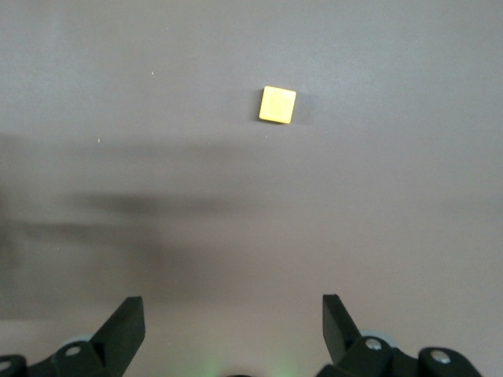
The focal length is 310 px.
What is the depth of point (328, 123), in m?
0.522
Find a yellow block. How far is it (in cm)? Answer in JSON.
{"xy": [277, 107], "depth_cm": 47.5}
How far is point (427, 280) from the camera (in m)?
0.594
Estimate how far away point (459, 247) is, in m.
0.574
